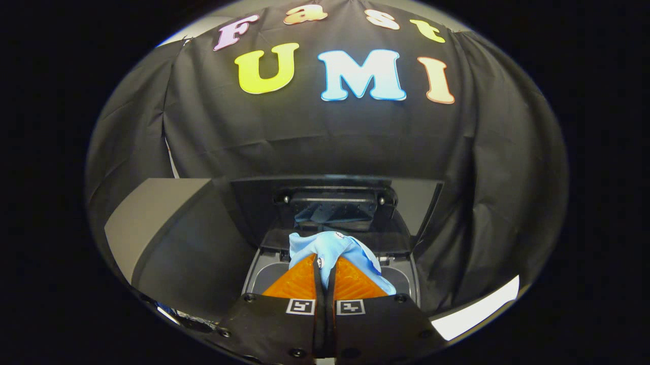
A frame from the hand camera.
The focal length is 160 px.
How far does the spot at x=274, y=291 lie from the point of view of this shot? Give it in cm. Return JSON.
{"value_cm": 7.2}
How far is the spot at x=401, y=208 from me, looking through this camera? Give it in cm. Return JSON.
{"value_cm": 25.1}
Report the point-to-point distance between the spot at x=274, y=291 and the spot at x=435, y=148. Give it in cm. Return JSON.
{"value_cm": 84.3}
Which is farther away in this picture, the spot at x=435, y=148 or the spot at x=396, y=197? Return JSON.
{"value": "spot at x=435, y=148"}
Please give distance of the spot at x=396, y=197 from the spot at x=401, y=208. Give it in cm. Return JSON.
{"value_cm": 2.9}
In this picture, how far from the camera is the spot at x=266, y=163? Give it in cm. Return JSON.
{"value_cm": 75.5}
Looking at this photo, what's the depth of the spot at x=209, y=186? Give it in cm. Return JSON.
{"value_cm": 26.9}
